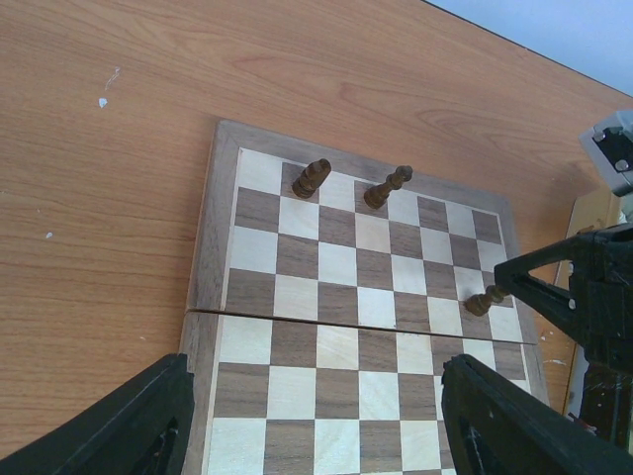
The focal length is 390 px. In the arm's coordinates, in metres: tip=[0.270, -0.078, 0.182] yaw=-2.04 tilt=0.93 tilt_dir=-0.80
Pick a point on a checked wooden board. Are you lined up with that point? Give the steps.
Checked wooden board: at (326, 319)
Spot straight below the gripper: (216, 398)
Offset right in the picture ≈ 0.068 m
Offset up in the picture ≈ 0.051 m
Picture right, in the arm's axes = (cos(yaw), sin(yaw)) = (cos(-2.04), sin(-2.04)) = (-0.452, -0.892)
Picture up, in the arm's axes = (-sin(yaw), cos(yaw)) = (0.892, -0.452)
Move = offset right · picture right + offset up · picture up = 0.068 · (-0.452, -0.892) + 0.051 · (0.892, -0.452) = (0.015, -0.084) m
New position = tip + move = (0.270, -0.078) + (0.015, -0.084) = (0.285, -0.162) m
Distance to move = √(0.015² + (-0.084)²) = 0.085 m
Lined up (within 0.02 m)? 0.085 ≥ 0.02, so no
